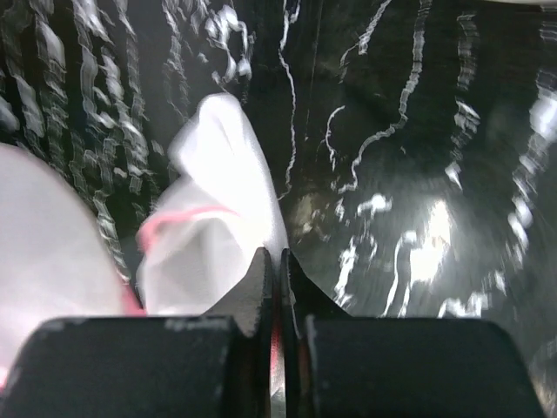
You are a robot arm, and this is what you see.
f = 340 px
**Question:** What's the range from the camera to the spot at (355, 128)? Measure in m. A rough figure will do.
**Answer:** About 0.21 m from the camera.

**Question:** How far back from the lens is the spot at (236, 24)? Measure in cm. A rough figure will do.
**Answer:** I'd estimate 22 cm.

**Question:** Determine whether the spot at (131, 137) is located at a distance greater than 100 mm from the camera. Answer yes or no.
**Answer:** Yes

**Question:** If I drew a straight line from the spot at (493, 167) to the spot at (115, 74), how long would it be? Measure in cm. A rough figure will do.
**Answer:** That's roughly 28 cm.

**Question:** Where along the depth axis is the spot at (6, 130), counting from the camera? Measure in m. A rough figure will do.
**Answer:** 0.38 m or so.

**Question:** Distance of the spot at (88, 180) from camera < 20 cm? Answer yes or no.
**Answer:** No

